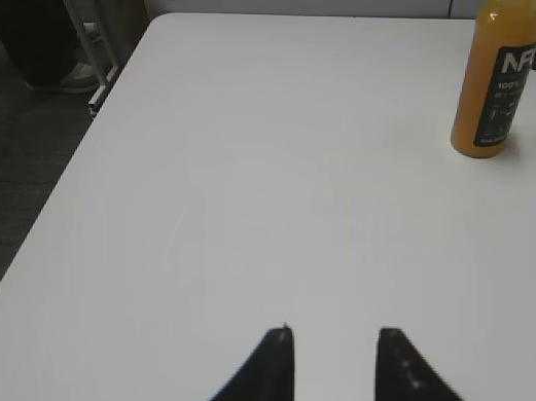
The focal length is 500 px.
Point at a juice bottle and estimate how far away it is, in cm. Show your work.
Pixel: (509, 25)
Opposite edges: (467, 68), (523, 83)
Apparent span = √((523 - 467)² + (83 - 68)²) = 58 px
True span ≈ 5.0 cm
Distance = focal length × true span / apparent span = 500 × 5.0 / 58 = 43.1 cm
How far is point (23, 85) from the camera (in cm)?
208.2
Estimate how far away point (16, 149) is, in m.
1.806
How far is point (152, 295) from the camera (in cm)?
41.1
